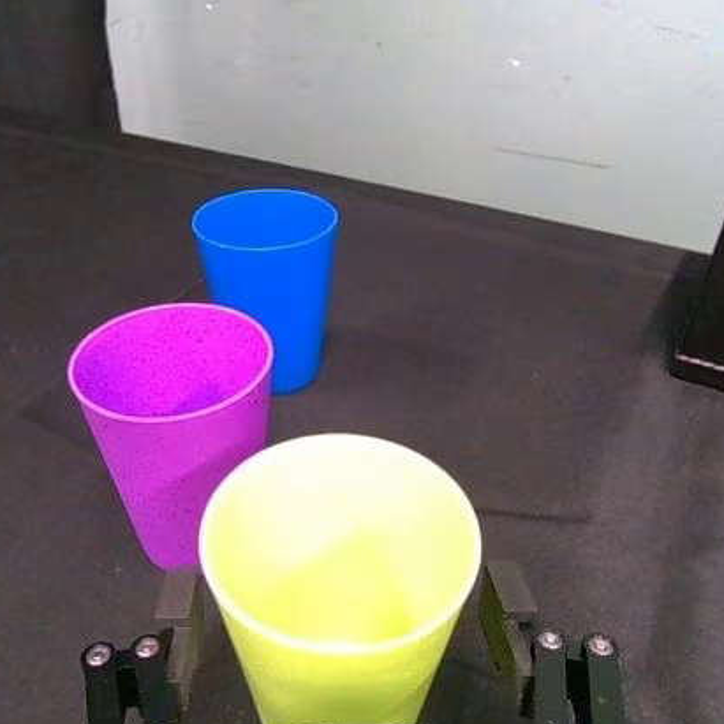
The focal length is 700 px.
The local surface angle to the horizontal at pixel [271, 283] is 83°.
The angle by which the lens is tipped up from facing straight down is 54°.
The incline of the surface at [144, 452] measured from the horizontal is 82°.
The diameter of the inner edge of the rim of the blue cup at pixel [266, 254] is 60 millimeters.
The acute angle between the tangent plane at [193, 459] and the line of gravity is 8°.
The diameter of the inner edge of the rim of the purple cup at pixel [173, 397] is 61 millimeters.
